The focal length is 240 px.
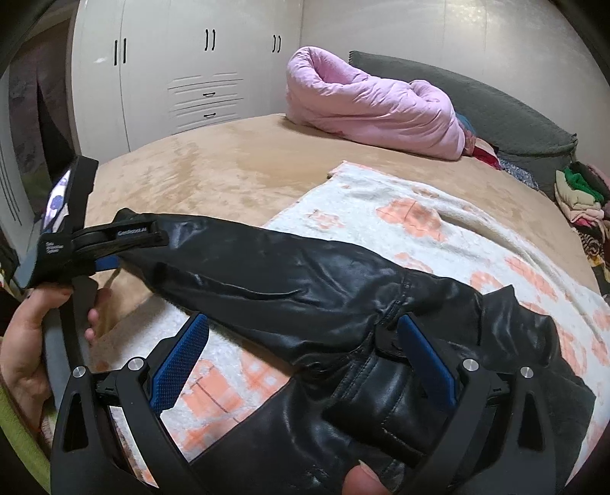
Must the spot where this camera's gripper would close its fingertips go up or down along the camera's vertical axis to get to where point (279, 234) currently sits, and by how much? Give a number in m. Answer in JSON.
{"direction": "up", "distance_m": 0.057}

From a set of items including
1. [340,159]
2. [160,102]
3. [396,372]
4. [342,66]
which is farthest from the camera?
[160,102]

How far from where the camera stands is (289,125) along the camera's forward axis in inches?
39.44

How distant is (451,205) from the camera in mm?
432

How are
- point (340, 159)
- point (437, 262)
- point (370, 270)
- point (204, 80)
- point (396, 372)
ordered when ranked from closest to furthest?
point (396, 372) < point (370, 270) < point (437, 262) < point (340, 159) < point (204, 80)

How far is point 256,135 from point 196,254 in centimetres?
71.2

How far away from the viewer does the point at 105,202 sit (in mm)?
404

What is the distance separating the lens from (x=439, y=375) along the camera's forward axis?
6.5 centimetres

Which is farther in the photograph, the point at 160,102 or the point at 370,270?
the point at 160,102

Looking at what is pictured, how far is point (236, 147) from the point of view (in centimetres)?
69.2

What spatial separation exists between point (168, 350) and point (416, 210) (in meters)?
0.43

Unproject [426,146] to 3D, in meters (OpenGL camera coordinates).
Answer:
(0.500, 0.424, -0.791)

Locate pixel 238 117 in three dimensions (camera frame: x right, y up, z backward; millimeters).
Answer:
(-637, 1287, -1954)

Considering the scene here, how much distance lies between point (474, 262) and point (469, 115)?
1.69 metres

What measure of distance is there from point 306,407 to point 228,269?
0.555 ft

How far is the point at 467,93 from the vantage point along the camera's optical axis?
1164 millimetres

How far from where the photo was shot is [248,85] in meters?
1.81

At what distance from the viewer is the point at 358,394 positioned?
14.6 cm

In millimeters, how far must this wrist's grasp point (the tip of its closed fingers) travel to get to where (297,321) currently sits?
85

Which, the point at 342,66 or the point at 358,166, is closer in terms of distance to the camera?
the point at 358,166

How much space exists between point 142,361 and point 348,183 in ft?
1.57

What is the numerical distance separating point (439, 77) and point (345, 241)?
1955 millimetres

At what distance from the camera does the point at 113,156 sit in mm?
1203

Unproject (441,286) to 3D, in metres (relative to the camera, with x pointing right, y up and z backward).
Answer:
(0.168, -0.045, -0.247)

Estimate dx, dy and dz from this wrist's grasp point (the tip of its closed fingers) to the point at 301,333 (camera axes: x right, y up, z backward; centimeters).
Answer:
(-0.3, -3.7, -6.7)

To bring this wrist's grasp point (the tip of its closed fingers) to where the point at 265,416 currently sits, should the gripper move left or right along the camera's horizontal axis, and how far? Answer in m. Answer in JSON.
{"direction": "left", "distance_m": 0.030}
